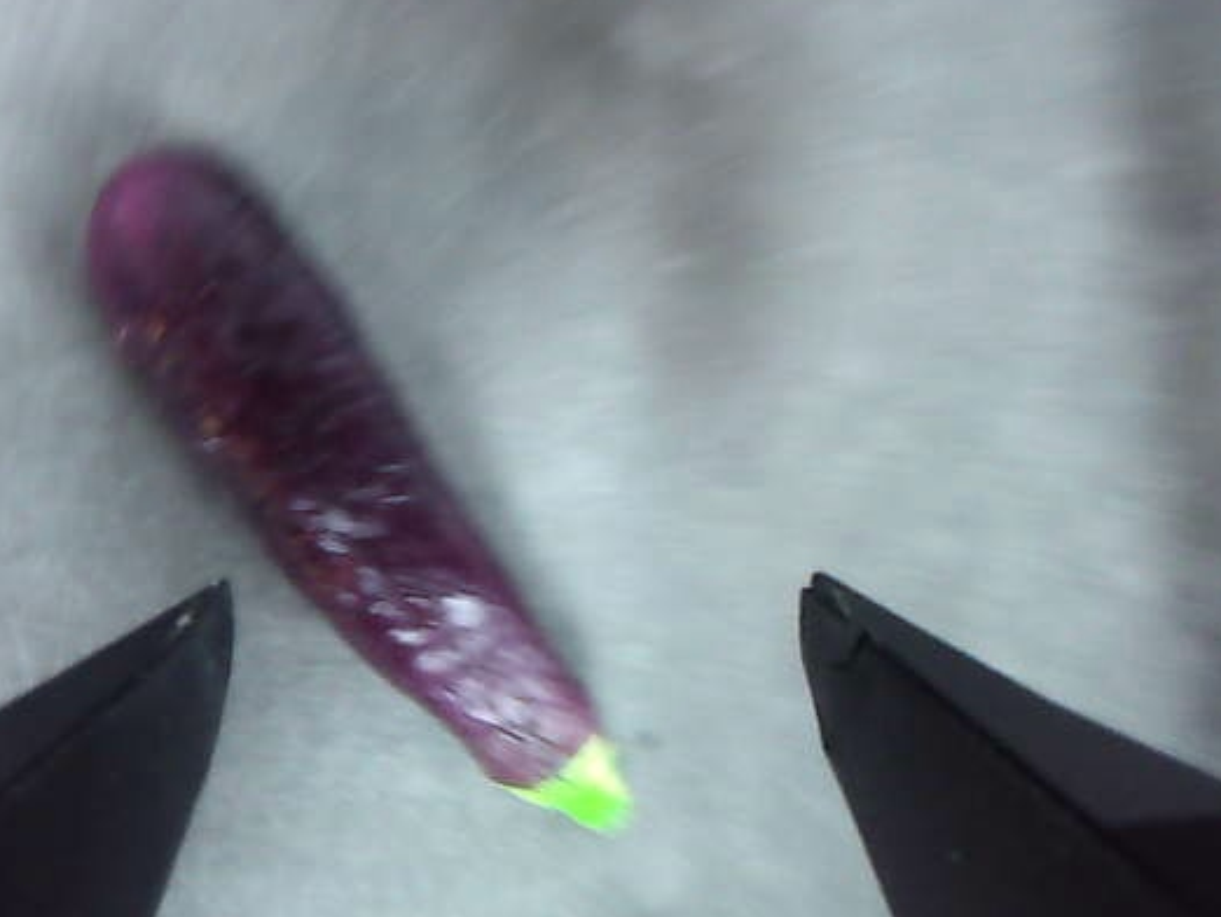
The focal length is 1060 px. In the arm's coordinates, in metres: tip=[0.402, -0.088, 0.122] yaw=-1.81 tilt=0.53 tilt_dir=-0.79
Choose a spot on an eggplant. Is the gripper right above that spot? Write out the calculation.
Eggplant: at (246, 345)
Spot straight below the gripper: (392, 567)
Gap right in the image ≈ -0.030 m
Gap up in the image ≈ 0.045 m
Image right, in the arm's axes = (cos(yaw), sin(yaw)) = (cos(-1.81), sin(-1.81)) = (-0.237, -0.972)
Image up, in the arm's axes = (-sin(yaw), cos(yaw)) = (0.972, -0.237)
Move = gap right × image right + gap up × image up = -0.030 × (-0.237, -0.972) + 0.045 × (0.972, -0.237) = (0.051, 0.018) m
New position = tip + move = (0.402, -0.088) + (0.051, 0.018) = (0.453, -0.070) m
Length of the move = √(0.051² + 0.018²) = 0.054 m
Lined up (within 0.02 m)? 0.054 ≥ 0.02, so no
